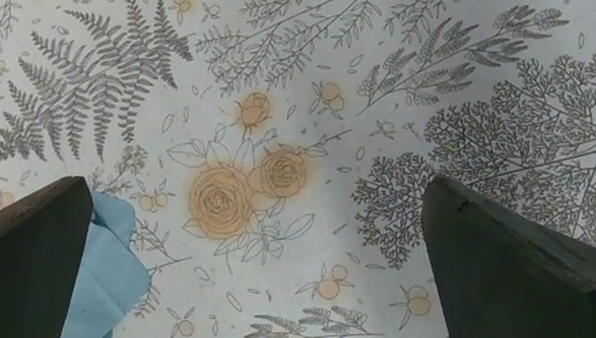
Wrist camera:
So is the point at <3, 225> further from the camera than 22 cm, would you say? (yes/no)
no
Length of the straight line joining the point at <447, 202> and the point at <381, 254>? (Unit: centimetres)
~19 cm
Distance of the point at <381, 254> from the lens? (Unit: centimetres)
~32 cm
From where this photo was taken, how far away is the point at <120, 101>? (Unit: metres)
~0.36 m
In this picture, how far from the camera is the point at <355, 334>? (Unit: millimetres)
~324 mm
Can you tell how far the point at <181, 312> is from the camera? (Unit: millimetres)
~349 mm
